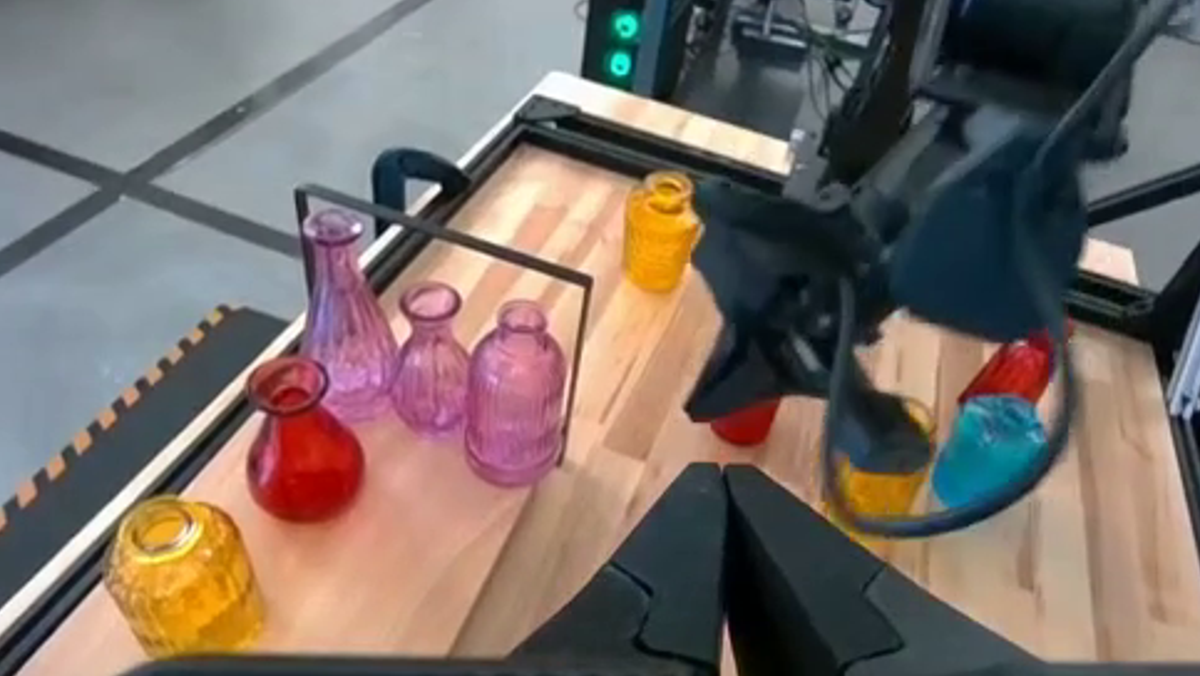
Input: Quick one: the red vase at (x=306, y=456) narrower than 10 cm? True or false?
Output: True.
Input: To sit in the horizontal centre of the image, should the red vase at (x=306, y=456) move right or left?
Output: right
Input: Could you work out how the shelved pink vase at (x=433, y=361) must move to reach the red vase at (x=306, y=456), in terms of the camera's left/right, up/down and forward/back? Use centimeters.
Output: left 6.1, down 5.5 and back 4.8
